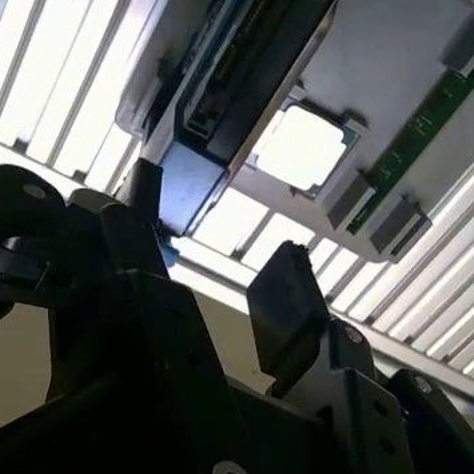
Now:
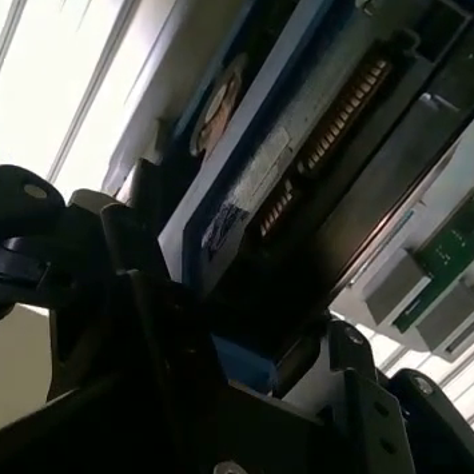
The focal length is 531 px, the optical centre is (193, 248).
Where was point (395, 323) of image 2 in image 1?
[348, 228]
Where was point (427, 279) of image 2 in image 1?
[373, 191]
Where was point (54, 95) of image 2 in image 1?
[78, 43]
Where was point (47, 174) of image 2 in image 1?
[71, 108]
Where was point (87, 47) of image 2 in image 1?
[104, 4]
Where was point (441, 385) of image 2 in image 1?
[395, 294]
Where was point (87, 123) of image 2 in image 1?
[104, 66]
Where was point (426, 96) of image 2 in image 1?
out of view
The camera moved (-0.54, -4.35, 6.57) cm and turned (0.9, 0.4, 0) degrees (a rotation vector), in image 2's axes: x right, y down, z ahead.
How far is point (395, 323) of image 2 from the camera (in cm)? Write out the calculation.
Same point in image 1: (348, 228)
Lens distortion: small
Corrected for the turn = (348, 228) rotated by (-0.9, -0.4, 0) degrees = (344, 236)
Disparity in y = 236 - 323 = -87 px
Pixels from centre = 236 - 248 = -12 px
Depth = (focal length × move down - pixels from centre × move ahead) / disparity = (531 × (-4.35) - (-12) × 6.57) / (-87) = (-2309.85 - (-78.84)) / (-87) = -2231.01 / (-87) = 25.6 cm
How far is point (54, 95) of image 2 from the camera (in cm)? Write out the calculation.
Same point in image 1: (78, 43)
Lens distortion: small
Corrected for the turn = (78, 43) rotated by (-0.9, -0.4, 0) degrees = (75, 52)
Disparity in y = 52 - 95 = -43 px
Pixels from centre = 52 - 248 = -196 px
Depth = (focal length × move down - pixels from centre × move ahead) / disparity = (531 × (-4.35) - (-196) × 6.57) / (-43) = (-2309.85 - (-1287.72)) / (-43) = -1022.13 / (-43) = 23.8 cm
